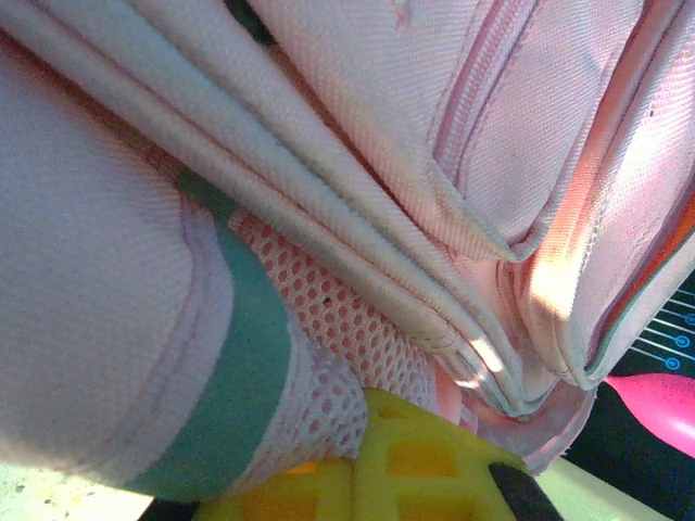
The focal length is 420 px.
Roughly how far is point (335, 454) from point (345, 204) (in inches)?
1.59

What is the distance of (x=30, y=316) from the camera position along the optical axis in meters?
0.040

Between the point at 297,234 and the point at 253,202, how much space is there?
0.010 m

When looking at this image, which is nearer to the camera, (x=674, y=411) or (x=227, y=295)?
(x=227, y=295)

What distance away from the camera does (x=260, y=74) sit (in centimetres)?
5.8

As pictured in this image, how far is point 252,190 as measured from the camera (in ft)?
0.215

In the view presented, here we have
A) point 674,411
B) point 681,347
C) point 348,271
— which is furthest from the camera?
point 681,347

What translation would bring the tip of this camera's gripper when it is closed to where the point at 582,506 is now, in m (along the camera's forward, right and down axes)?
(0.409, 0.281, 0.262)

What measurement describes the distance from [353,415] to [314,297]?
0.080 ft

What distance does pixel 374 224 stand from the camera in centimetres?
7.8

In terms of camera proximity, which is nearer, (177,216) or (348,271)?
(177,216)

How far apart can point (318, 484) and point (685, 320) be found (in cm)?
78.8

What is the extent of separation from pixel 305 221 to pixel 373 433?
1.46 inches

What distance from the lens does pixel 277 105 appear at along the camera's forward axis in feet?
0.199

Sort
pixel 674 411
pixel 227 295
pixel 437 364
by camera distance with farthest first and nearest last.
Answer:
1. pixel 674 411
2. pixel 437 364
3. pixel 227 295

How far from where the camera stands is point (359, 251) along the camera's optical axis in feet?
0.260

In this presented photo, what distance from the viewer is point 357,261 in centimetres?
8.0

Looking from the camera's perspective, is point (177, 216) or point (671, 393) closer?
point (177, 216)

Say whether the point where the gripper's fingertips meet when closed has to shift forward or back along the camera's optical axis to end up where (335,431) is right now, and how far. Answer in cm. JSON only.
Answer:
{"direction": "back", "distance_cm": 3.0}

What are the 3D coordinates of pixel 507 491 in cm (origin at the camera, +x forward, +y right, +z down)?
(5.6, 2.1, 3.1)

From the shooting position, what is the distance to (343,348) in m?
0.085

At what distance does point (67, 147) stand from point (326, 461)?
53 millimetres

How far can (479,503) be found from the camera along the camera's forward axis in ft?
0.178

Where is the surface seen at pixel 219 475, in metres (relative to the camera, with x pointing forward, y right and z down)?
(0.052, -0.016, 0.027)

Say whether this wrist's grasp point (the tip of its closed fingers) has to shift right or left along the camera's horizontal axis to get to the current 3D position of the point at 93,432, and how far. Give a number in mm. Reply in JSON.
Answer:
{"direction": "left", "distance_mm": 28}

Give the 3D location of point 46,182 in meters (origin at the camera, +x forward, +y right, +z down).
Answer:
(0.044, -0.031, -0.008)

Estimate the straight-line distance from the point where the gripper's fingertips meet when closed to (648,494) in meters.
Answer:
0.752
